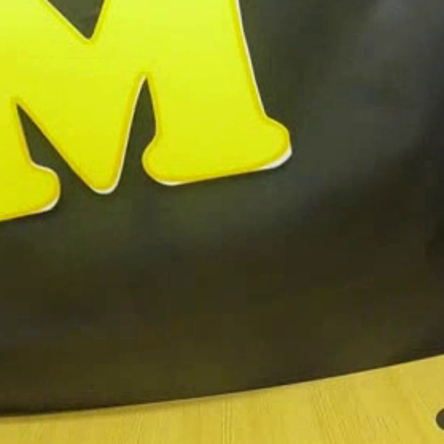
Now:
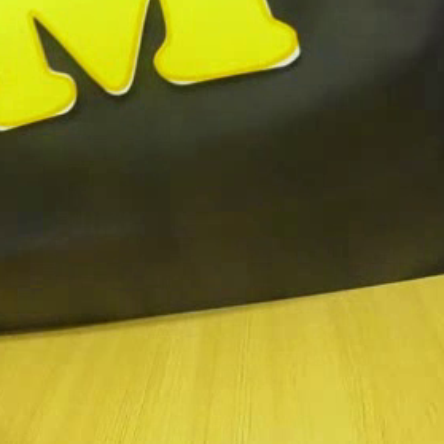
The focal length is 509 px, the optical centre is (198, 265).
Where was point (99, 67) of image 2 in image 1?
[84, 163]
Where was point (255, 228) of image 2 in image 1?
[238, 322]
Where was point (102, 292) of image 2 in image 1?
[82, 381]
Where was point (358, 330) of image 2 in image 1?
[339, 418]
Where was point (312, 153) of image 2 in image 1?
[298, 250]
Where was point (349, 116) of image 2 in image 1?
[336, 214]
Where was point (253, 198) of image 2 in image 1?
[237, 293]
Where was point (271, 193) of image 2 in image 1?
[255, 289]
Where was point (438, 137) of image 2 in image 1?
[422, 231]
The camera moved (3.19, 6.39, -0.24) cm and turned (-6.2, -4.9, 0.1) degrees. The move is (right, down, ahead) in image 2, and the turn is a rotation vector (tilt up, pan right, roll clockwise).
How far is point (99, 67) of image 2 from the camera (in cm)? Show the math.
Same point in image 1: (84, 163)
Lens distortion: too large to triangulate
Estimated depth ~ 50.8 cm
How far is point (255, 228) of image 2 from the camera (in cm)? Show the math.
Same point in image 1: (238, 322)
Lens distortion: too large to triangulate
Estimated depth ~ 61.9 cm
